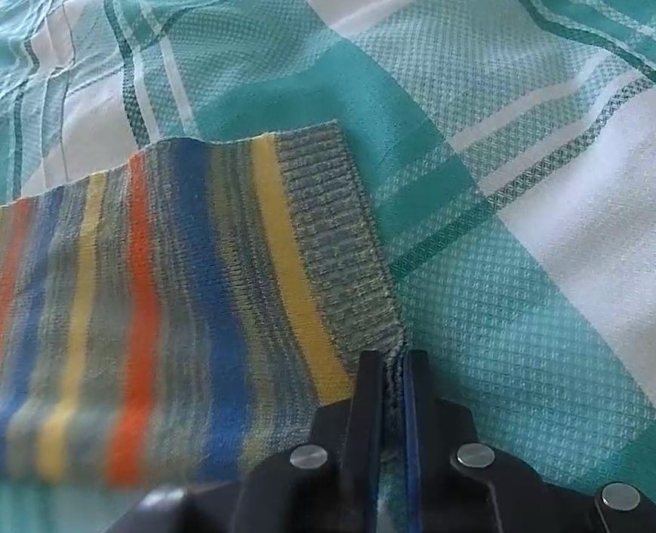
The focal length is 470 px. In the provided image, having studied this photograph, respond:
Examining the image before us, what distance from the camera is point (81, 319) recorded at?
0.146 m

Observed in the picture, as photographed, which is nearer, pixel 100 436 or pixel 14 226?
pixel 100 436

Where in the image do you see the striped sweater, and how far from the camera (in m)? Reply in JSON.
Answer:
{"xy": [100, 300], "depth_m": 0.147}

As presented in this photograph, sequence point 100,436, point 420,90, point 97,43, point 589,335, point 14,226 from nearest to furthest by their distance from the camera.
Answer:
point 589,335 → point 100,436 → point 420,90 → point 14,226 → point 97,43

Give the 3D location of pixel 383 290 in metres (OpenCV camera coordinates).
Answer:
(0.015, 0.006, 0.123)

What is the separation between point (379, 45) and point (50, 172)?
0.518 ft

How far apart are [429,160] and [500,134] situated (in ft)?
0.080

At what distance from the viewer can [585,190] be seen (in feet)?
0.380

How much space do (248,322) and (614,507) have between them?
0.102 meters

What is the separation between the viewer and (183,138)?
157mm

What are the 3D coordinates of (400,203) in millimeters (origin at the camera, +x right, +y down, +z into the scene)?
(21, -18, 132)

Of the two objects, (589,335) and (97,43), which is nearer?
(589,335)

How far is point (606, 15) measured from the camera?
5.46 inches

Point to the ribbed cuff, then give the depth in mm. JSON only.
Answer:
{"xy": [337, 224], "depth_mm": 134}

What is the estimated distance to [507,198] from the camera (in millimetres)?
124

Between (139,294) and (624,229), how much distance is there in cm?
14.7

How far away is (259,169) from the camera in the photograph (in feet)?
0.482

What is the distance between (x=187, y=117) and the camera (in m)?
0.174

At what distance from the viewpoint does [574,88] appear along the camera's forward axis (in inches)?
5.15
